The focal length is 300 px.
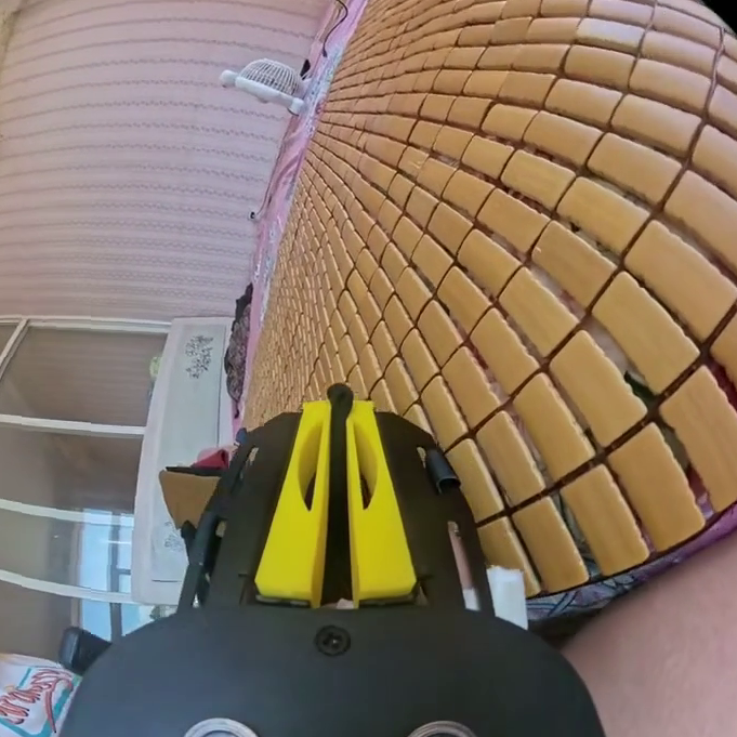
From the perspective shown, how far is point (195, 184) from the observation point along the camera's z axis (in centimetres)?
149.2

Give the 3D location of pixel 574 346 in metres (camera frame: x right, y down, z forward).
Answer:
(0.079, -0.010, 0.103)

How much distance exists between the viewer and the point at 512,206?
131 millimetres

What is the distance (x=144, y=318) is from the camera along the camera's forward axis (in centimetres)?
198.8

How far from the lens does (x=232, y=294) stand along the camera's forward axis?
6.895 feet

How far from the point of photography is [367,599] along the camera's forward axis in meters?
0.05

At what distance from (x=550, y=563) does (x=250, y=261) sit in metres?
2.23

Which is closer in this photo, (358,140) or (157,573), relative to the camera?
(358,140)

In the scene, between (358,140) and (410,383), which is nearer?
(410,383)

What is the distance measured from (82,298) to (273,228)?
1944 mm

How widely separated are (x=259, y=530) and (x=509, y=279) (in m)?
0.14

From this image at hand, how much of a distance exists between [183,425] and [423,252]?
1789 mm

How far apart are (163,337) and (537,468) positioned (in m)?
2.61

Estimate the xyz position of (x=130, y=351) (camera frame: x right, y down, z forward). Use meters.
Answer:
(-1.834, -0.183, 1.902)

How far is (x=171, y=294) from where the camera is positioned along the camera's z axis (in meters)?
1.94

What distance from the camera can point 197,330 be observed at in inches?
79.92

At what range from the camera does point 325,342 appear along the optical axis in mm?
357

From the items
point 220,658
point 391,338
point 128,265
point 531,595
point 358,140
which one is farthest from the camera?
point 128,265

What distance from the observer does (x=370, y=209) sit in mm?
276

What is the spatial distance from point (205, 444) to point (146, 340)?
3.857 ft

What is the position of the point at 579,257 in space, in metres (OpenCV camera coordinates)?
(0.084, -0.046, 0.101)

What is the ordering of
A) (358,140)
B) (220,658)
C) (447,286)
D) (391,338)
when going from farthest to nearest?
(358,140)
(391,338)
(447,286)
(220,658)

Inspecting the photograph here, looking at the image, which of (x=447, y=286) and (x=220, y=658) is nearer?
(x=220, y=658)
